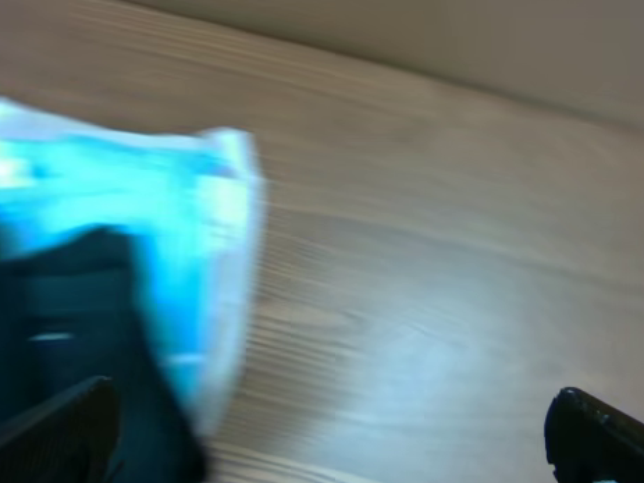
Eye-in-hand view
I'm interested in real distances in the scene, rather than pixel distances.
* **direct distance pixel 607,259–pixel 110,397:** 45cm
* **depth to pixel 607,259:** 42cm
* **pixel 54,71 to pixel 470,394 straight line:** 49cm
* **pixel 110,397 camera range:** 9cm
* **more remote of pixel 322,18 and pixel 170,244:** Pixel 322,18
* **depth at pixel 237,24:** 46cm
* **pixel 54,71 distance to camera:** 44cm
